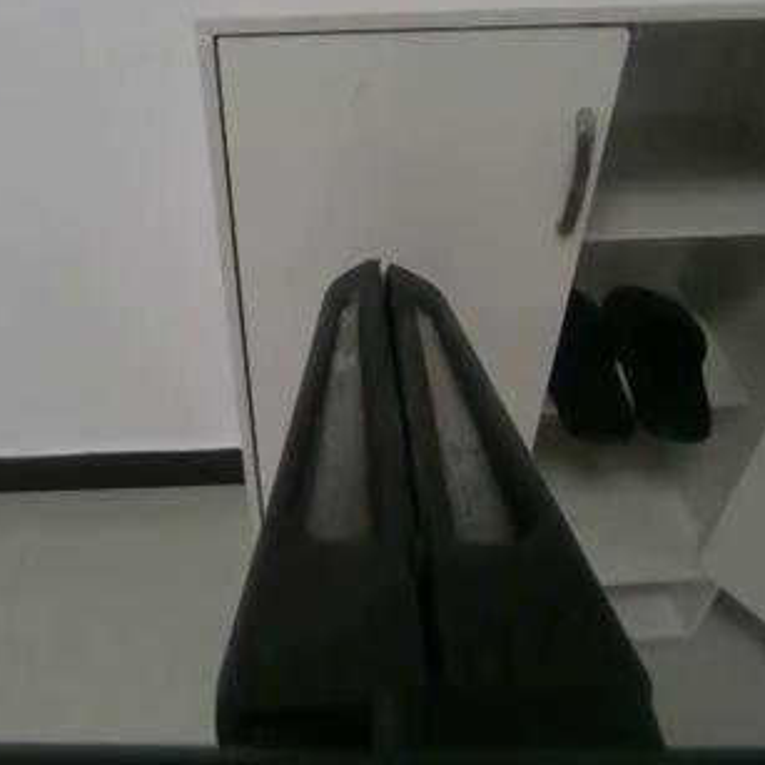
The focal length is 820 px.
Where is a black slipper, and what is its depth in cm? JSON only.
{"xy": [659, 340], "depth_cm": 95.3}
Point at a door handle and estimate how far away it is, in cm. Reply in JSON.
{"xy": [586, 113], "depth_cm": 58.2}
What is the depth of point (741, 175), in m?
0.83
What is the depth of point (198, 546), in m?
1.25
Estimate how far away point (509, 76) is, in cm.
56.5
